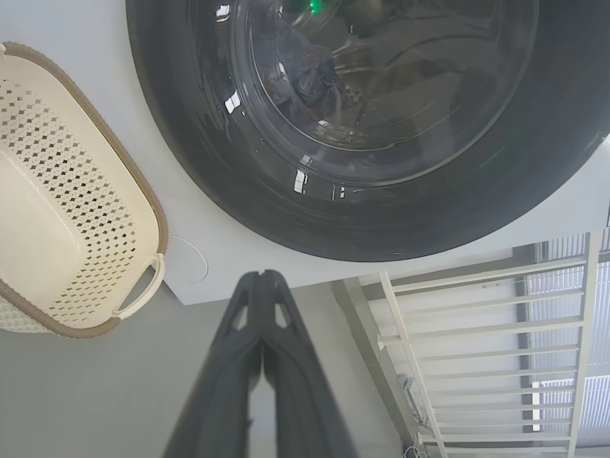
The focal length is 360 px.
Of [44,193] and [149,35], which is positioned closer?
[149,35]

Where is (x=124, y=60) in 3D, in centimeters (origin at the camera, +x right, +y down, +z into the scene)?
(-20.1, -18.9, 37.3)

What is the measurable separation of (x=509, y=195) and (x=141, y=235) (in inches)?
17.50

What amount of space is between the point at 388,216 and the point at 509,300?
1439 millimetres

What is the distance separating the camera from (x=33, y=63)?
33.9 centimetres

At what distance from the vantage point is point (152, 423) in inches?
21.40

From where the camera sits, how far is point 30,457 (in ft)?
1.203

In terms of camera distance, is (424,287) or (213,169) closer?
(213,169)

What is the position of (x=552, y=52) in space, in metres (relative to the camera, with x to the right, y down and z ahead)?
(0.221, -0.158, 0.324)

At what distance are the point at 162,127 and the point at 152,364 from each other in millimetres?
399

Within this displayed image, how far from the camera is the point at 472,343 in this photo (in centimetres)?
174.5

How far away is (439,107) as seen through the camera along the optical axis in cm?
39.8

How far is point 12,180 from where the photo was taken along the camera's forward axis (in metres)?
0.416

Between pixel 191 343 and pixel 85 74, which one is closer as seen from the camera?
pixel 85 74

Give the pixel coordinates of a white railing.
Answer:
(584, 321)

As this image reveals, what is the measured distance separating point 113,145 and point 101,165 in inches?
1.32

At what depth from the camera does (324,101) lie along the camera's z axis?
421mm

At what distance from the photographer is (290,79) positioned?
0.408 meters
